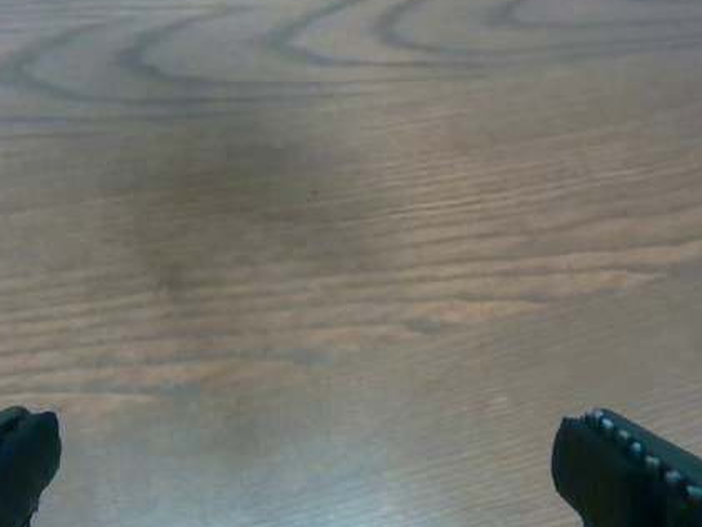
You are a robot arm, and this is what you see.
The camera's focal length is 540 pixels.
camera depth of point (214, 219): 369 millimetres
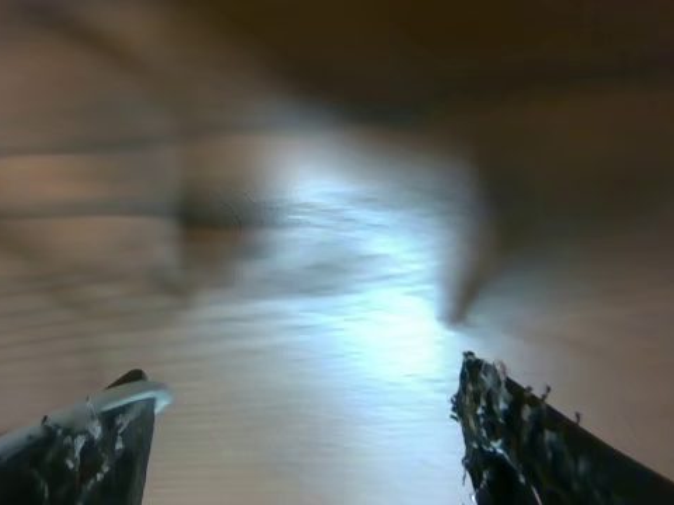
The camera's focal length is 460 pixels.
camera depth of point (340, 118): 86 millimetres
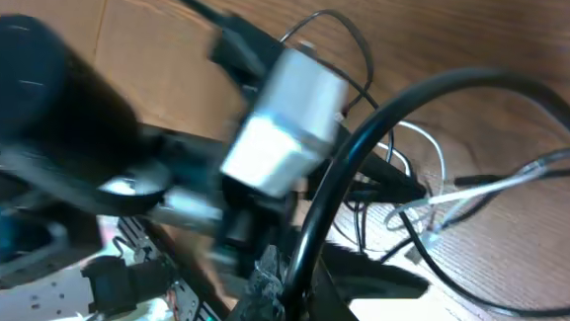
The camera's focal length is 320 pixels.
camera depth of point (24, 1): 694 millimetres
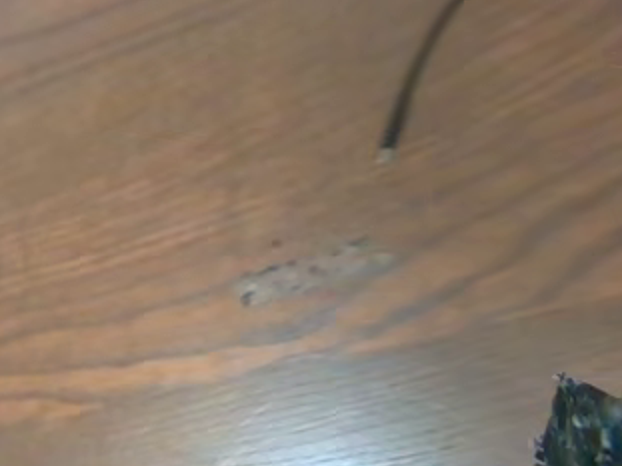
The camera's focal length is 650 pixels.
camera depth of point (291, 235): 342 millimetres
